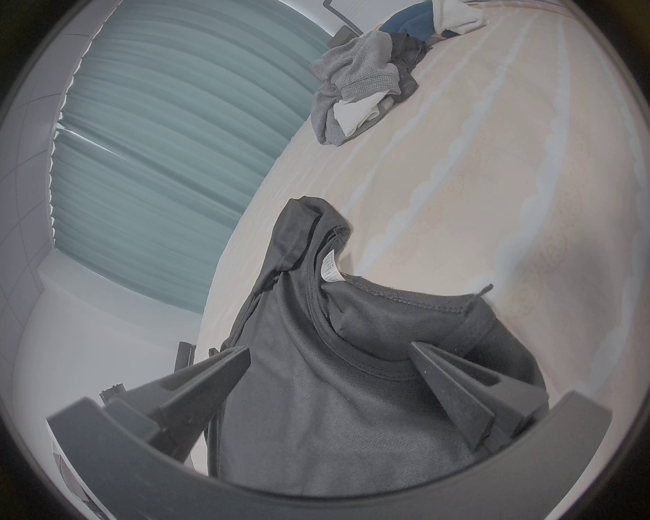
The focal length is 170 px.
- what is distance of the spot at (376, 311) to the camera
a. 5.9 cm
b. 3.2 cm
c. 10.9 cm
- c.
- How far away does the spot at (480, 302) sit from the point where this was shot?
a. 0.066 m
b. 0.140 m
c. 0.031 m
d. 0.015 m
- a.
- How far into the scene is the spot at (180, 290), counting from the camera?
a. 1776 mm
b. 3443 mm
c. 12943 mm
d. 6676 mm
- a.
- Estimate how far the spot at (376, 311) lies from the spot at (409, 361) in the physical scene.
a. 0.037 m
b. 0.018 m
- a.
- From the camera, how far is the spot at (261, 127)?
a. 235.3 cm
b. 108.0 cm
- b.
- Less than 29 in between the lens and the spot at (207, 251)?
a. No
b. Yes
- a.
